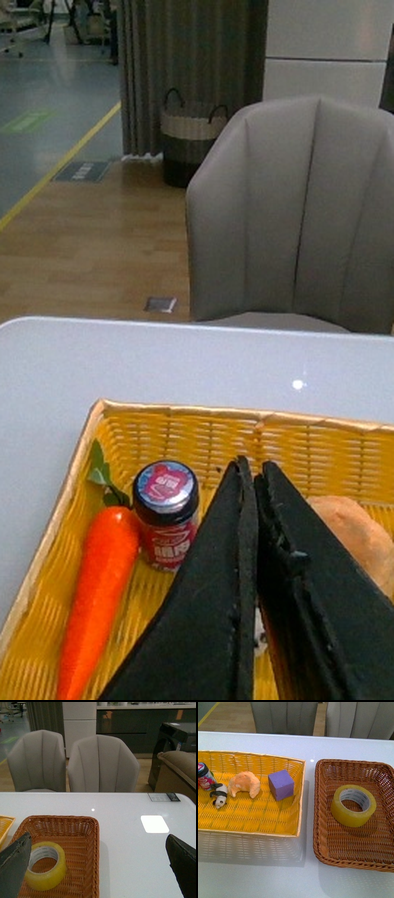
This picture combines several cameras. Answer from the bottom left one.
finger-to-brown basket @ (x=81, y=849) gap (centimetres)	40.8
